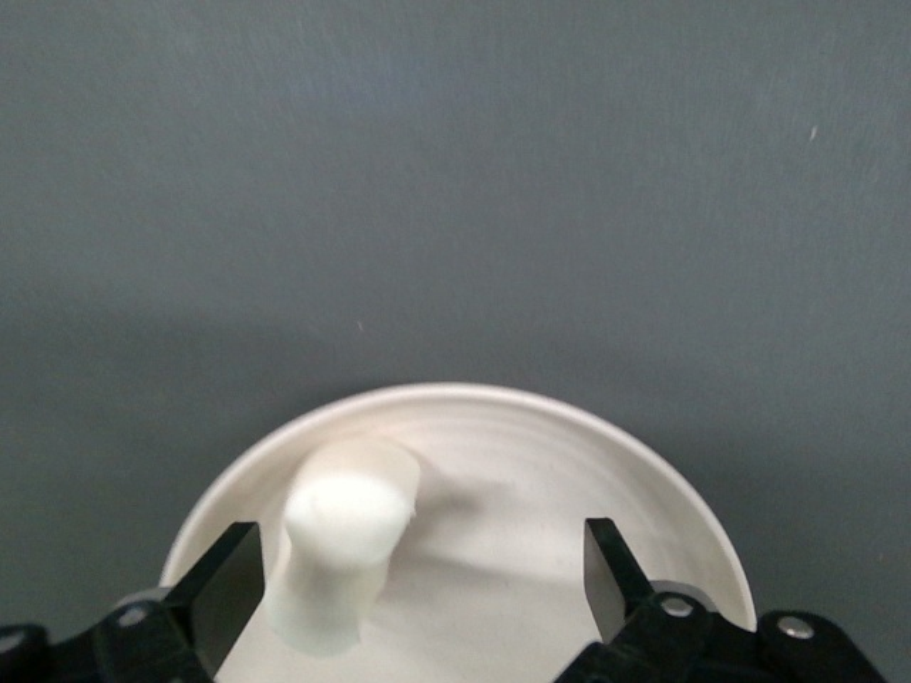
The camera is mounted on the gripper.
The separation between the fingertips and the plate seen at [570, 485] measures 6 centimetres.
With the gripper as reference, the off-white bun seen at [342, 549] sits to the left.
